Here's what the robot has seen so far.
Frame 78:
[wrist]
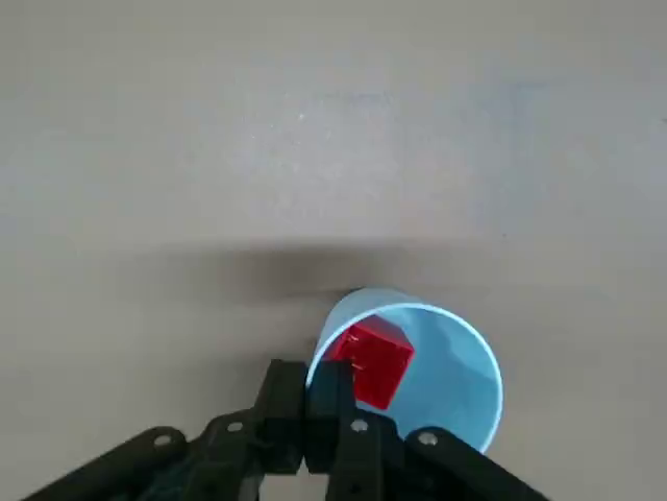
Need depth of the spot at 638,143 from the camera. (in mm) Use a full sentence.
The distance from the camera to the spot at 638,143 is 225 mm.
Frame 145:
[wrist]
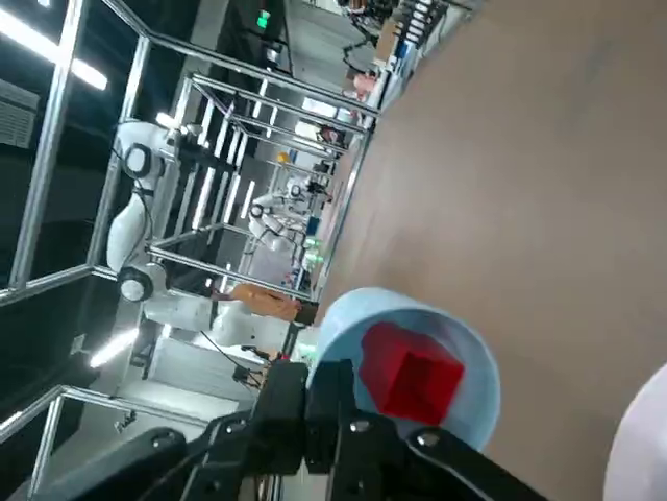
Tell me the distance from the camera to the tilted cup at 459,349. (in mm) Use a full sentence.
The tilted cup at 459,349 has a depth from the camera of 168 mm.
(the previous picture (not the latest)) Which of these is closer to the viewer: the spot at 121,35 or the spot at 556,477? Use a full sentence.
The nearer to the camera, of the spot at 121,35 and the spot at 556,477, is the spot at 121,35.
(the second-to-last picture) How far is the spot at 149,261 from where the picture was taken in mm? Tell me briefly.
The spot at 149,261 sits 220 mm from the camera.
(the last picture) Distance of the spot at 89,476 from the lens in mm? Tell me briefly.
The depth of the spot at 89,476 is 83 mm.
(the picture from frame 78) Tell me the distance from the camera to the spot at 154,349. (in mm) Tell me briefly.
The depth of the spot at 154,349 is 226 mm.
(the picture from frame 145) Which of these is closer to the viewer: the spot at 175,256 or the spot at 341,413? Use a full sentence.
Depth-wise, of the spot at 175,256 and the spot at 341,413, the nearer is the spot at 341,413.
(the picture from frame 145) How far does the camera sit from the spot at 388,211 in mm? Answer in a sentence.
The distance from the camera to the spot at 388,211 comes out to 1094 mm.
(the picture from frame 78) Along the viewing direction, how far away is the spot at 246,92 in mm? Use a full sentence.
From the lens, the spot at 246,92 is about 212 mm away.
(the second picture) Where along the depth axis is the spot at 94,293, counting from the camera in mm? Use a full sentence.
The image puts the spot at 94,293 at a depth of 4697 mm.
